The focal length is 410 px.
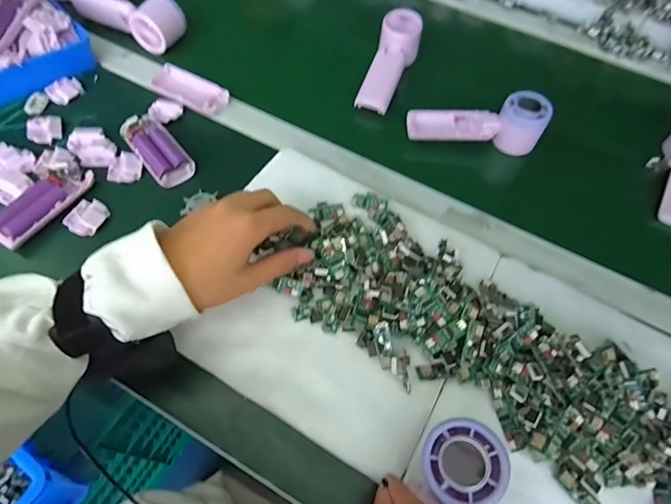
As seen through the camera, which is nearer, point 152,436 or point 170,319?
point 170,319

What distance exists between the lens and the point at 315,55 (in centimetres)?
135.8

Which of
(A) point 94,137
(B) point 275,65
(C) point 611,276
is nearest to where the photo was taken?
(C) point 611,276

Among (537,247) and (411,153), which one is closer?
(537,247)

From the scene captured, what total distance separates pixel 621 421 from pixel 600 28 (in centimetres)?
60.8

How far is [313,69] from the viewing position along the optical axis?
1379 millimetres

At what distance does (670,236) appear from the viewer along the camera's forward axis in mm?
472

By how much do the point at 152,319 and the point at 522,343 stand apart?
0.286 meters

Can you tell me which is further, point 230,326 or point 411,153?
point 411,153

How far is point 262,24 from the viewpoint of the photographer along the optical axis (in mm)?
1341

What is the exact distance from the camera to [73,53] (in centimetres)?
51.9

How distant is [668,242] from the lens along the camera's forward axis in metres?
0.476

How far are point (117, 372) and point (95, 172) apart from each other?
23.3 centimetres

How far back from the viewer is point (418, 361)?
356 millimetres

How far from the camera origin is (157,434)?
819 millimetres

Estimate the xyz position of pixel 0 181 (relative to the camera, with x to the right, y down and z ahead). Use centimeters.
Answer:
(-35.6, -7.5, 44.1)

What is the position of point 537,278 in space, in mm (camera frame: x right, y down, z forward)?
(201, 27, 405)

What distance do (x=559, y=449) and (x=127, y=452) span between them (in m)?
0.720

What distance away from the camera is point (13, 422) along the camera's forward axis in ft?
0.952

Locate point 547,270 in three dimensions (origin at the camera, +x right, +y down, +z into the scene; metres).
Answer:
(0.217, 0.019, 0.415)

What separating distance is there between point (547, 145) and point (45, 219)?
29.15 inches

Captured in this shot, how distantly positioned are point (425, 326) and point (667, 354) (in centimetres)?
22.8

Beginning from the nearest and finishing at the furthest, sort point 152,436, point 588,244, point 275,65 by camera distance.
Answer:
point 588,244
point 152,436
point 275,65
